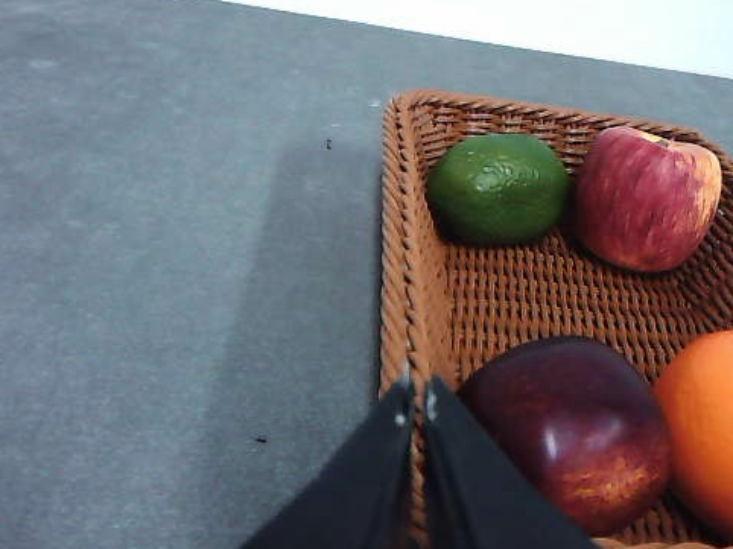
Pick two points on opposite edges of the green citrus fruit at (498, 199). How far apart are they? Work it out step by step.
Physical size ≈ 5.7 cm
Opposite edges: (498, 134), (498, 245)
Size in the image = 245 − 134 = 111 px
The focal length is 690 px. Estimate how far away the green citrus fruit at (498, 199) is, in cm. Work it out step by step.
Depth = focal length × physical size / size in the image = 690 × 5.7 / 111 = 35.4 cm
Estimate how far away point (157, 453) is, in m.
0.24
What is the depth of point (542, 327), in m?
0.32
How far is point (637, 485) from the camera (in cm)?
19.7
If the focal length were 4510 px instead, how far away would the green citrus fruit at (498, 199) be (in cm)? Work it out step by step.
Depth = focal length × physical size / size in the image = 4510 × 5.7 / 111 = 231.6 cm
